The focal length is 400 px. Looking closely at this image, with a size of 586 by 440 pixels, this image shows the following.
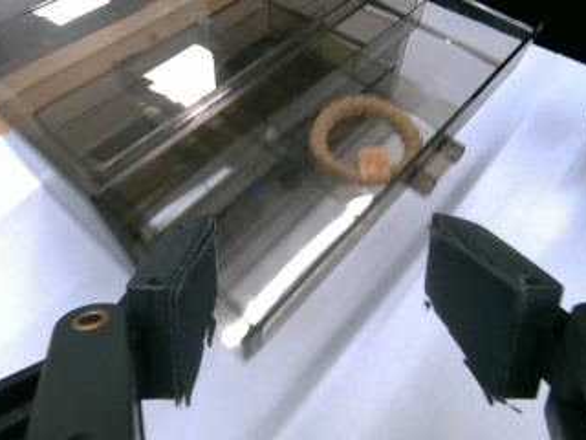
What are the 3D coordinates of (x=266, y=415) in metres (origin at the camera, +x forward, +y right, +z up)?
(0.195, -0.013, -0.096)

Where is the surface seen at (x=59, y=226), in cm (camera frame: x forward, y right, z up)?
(24.9, -15.0, -0.4)

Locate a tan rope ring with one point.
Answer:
[367,138]

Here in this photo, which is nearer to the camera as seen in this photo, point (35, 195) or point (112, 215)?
point (112, 215)

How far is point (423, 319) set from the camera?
225 mm

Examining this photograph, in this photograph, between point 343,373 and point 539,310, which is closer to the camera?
point 539,310

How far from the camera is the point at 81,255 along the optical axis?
0.783 feet

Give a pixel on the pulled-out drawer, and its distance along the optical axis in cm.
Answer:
(295, 228), 25.6 cm

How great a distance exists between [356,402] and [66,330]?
0.558ft

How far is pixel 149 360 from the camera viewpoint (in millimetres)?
70

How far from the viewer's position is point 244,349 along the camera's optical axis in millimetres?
128

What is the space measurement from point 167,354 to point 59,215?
22.7 centimetres

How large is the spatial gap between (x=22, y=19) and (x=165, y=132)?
13.3cm

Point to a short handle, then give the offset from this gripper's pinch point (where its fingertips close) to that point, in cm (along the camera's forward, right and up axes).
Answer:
[436, 160], offset (6.5, 5.8, 3.4)

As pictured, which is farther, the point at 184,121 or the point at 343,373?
the point at 343,373

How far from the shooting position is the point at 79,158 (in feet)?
0.47

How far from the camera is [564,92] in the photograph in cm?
33.3

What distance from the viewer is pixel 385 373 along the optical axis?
208 millimetres

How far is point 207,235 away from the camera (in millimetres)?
92

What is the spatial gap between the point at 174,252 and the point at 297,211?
0.18m
